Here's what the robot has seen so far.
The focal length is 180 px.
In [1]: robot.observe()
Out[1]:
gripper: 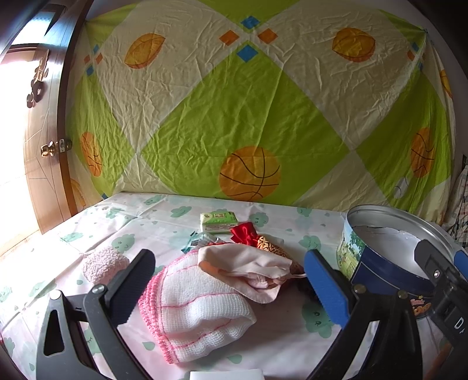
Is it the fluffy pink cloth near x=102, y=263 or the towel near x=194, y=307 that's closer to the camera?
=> towel
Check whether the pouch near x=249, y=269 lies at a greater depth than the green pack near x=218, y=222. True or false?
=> false
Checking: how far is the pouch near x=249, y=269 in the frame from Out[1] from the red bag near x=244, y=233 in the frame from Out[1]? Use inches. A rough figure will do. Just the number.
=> 3
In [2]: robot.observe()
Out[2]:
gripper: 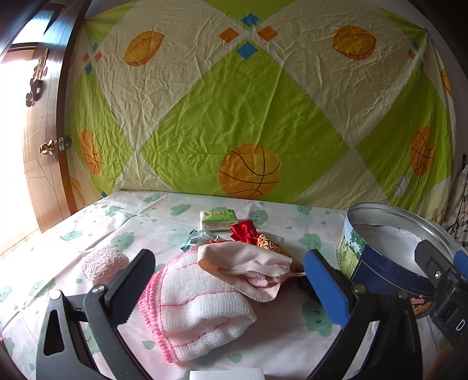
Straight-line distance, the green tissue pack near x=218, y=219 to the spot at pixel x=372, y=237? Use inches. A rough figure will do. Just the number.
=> 13
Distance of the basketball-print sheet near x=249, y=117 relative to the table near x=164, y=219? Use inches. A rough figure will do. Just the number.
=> 12
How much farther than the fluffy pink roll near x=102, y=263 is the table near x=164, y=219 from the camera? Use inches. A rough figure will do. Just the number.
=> 8
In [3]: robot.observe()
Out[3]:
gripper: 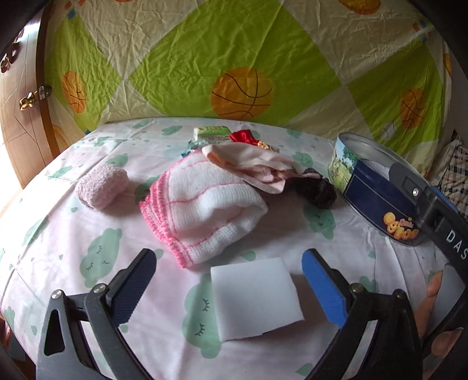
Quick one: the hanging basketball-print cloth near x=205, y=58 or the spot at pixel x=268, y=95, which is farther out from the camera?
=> spot at pixel x=268, y=95
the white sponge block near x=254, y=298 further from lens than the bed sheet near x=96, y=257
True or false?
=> false
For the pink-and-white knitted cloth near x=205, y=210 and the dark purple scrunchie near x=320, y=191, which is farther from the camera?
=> dark purple scrunchie
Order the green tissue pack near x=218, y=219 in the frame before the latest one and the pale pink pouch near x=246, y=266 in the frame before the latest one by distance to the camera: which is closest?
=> pale pink pouch
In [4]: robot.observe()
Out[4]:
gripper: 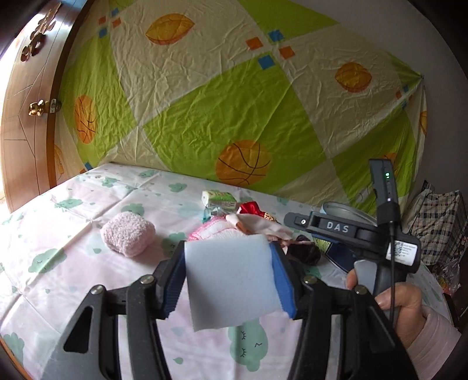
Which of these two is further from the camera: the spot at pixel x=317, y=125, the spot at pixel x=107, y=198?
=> spot at pixel x=317, y=125
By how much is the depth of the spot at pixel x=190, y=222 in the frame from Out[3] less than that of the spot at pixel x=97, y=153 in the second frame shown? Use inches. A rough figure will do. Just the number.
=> 13
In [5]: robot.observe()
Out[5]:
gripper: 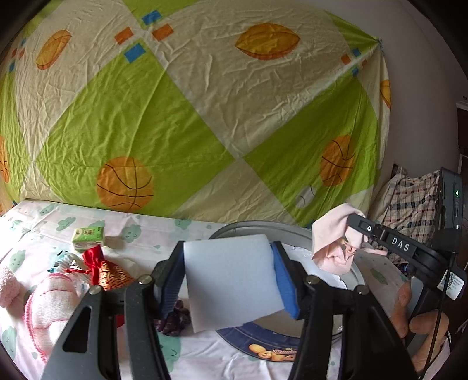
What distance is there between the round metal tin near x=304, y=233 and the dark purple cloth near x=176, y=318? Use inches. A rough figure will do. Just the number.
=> 12
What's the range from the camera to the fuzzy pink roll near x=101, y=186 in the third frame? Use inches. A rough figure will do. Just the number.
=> 7
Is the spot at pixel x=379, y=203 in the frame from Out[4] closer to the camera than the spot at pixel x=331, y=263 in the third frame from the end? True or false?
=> true
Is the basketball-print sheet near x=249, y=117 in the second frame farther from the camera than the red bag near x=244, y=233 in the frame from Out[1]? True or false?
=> true
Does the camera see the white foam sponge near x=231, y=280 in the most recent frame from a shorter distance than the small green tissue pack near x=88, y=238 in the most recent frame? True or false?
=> true
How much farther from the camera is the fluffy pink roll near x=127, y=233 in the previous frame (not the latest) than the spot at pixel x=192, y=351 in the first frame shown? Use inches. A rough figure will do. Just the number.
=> 3
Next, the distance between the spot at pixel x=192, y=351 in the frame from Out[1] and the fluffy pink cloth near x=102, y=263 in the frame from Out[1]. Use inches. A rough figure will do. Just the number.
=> 6
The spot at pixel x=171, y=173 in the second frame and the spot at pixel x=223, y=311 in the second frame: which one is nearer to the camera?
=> spot at pixel x=223, y=311 in the second frame
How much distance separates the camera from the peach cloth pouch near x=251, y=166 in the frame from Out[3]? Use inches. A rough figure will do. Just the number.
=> 8
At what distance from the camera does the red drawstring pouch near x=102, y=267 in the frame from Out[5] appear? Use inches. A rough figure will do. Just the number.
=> 7
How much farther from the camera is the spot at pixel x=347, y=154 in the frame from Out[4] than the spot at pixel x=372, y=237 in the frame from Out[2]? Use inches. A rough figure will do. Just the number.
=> 7
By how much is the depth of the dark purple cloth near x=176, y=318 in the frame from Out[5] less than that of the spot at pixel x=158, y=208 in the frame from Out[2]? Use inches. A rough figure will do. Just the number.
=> 10
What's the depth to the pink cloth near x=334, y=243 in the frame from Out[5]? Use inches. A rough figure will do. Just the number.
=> 8
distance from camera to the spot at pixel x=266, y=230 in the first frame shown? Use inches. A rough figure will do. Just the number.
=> 14
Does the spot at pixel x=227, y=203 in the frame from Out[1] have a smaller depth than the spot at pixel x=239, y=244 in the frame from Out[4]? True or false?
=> false
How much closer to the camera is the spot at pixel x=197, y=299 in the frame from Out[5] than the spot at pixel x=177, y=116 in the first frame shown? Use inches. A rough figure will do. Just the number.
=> 12
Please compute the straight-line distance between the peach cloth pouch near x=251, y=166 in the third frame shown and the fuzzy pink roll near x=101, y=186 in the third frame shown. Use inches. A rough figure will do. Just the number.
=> 7
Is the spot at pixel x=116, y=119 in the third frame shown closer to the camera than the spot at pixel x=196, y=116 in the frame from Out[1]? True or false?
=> false
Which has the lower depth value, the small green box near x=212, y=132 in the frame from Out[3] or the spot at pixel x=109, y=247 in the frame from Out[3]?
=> spot at pixel x=109, y=247 in the frame from Out[3]
